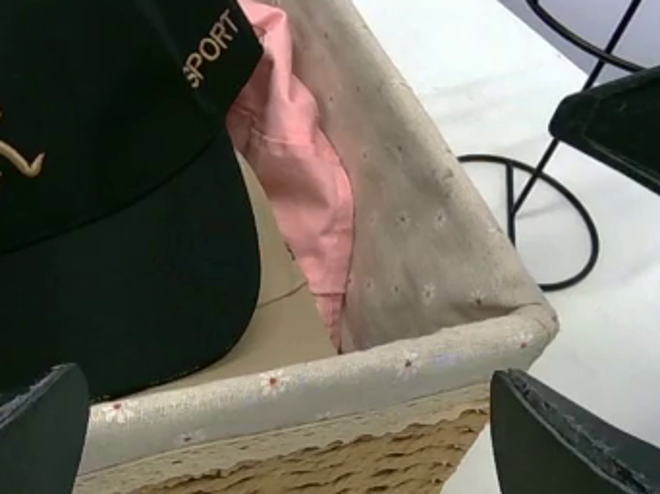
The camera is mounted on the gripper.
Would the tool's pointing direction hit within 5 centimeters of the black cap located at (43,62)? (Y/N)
N.
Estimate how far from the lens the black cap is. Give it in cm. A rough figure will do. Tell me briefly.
Close to 29 centimeters.
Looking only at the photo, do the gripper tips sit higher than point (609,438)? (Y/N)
Y.
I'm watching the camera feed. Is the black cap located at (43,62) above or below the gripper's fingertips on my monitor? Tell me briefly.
The black cap located at (43,62) appears above the gripper's fingertips in the camera image.
